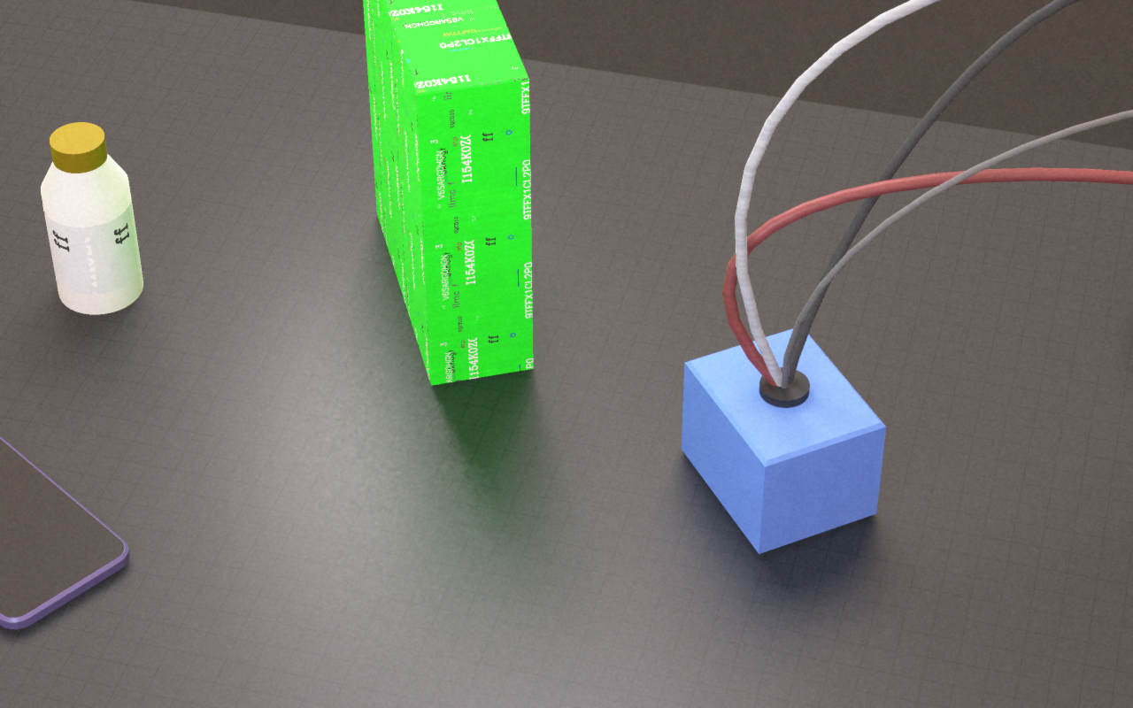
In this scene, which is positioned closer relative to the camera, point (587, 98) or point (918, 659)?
point (918, 659)

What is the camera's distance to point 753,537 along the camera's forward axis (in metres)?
1.25

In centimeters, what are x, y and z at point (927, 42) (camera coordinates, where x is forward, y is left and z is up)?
(287.4, -42.0, 36.3)

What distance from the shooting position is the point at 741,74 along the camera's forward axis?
9.265 feet

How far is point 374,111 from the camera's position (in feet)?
4.60

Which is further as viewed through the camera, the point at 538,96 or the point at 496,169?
the point at 538,96

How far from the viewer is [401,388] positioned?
4.441ft

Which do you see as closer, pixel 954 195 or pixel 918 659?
pixel 918 659

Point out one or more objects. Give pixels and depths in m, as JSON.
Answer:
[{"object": "bottle", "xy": [90, 223], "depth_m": 1.360}]

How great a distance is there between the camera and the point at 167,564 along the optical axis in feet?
4.11

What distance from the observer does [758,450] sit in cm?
122.0

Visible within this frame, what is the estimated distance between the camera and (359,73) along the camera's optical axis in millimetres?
1585

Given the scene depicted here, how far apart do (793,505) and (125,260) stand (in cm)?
41.2

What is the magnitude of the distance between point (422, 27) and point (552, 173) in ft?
0.81

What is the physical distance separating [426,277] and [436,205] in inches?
1.84

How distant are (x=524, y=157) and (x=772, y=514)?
22.3 centimetres

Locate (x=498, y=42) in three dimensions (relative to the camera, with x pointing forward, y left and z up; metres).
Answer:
(1.263, 0.035, 0.160)

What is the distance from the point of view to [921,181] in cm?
120.2
